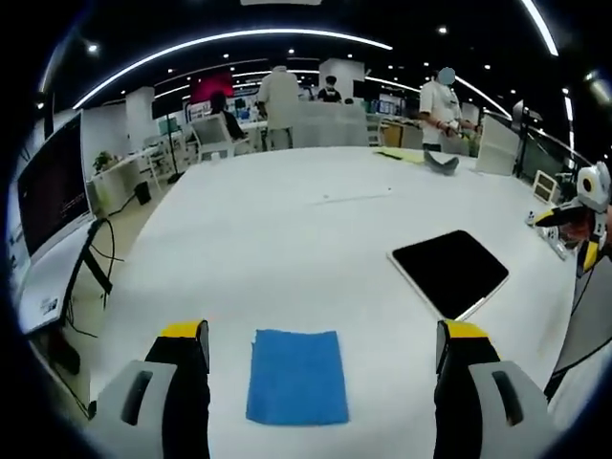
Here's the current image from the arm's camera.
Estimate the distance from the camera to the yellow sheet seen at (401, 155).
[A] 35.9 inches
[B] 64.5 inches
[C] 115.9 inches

A

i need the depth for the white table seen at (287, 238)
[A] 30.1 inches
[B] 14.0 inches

B

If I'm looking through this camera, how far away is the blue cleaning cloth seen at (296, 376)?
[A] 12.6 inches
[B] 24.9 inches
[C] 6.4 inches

C

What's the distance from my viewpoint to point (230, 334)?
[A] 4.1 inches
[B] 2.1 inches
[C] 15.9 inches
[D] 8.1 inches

D

